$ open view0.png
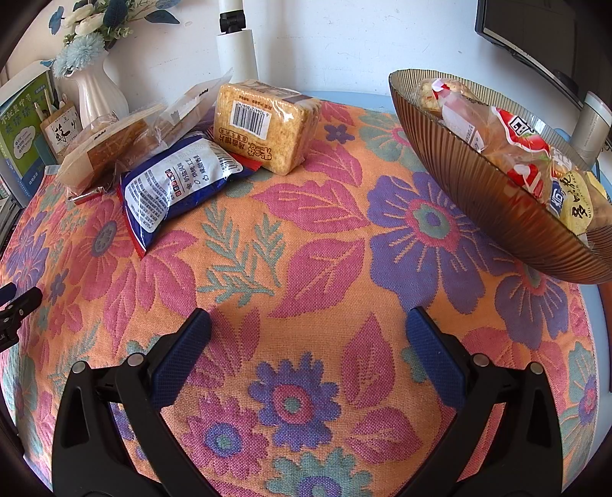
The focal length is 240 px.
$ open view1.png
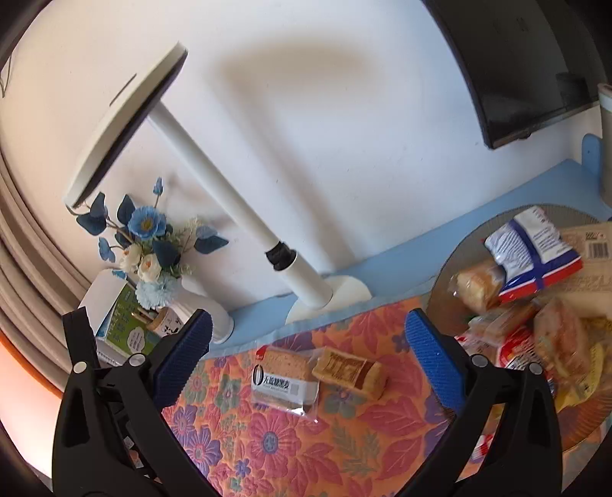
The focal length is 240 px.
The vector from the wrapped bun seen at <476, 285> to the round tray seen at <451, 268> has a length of 46 mm.
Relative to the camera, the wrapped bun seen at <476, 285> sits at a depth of 187 mm.
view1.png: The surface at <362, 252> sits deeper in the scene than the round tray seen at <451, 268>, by 191 mm.
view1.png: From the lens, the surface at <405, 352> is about 253 mm away.
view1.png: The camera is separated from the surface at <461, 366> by 60 mm.
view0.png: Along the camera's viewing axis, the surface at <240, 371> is 95 mm out.
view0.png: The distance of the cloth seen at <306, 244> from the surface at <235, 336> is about 64 mm.
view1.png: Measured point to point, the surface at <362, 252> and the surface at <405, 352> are 208 mm apart.
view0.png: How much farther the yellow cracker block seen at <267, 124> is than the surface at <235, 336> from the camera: 41 mm.
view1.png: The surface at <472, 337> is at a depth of 152 mm.
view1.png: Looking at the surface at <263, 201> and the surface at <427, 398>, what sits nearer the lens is the surface at <427, 398>.
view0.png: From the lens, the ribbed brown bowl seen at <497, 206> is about 82 mm away.
